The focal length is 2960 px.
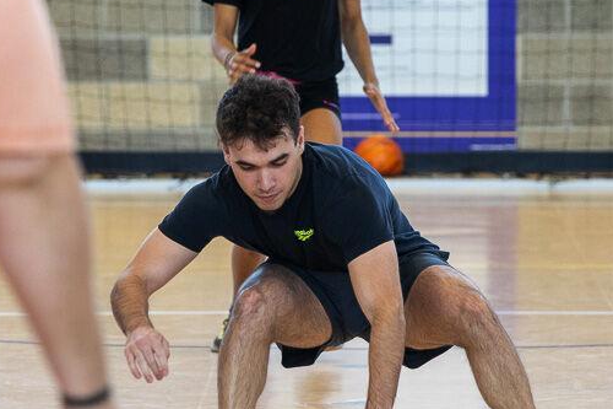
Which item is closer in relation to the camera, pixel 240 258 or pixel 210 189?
pixel 210 189

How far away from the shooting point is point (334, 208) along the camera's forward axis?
24.6ft

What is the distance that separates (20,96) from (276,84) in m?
4.64

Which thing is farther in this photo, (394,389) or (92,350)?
(394,389)

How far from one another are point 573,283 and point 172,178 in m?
8.20

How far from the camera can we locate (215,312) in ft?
41.7

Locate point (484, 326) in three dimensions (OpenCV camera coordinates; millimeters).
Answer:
(444, 302, 7383)

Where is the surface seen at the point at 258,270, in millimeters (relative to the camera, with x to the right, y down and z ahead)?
(-132, 180, 8081)

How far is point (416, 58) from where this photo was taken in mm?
21690

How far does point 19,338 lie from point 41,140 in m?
8.96

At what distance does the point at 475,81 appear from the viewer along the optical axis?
21.8 meters

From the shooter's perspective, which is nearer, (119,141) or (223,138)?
(223,138)

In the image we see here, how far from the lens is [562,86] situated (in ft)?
71.3

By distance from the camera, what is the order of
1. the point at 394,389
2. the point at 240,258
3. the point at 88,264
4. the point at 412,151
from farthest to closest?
the point at 412,151, the point at 240,258, the point at 394,389, the point at 88,264

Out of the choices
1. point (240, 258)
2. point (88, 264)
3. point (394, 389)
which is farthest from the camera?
point (240, 258)

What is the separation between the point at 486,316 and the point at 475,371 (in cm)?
15

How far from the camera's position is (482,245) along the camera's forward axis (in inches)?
633

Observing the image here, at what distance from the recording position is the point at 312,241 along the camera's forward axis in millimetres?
7742

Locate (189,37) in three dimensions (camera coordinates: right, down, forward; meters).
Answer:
(-0.86, -1.23, 21.77)

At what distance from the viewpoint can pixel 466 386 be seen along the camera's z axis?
1008 cm

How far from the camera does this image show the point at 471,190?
2078 centimetres

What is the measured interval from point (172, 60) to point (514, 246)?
20.3ft

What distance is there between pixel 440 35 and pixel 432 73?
0.29m
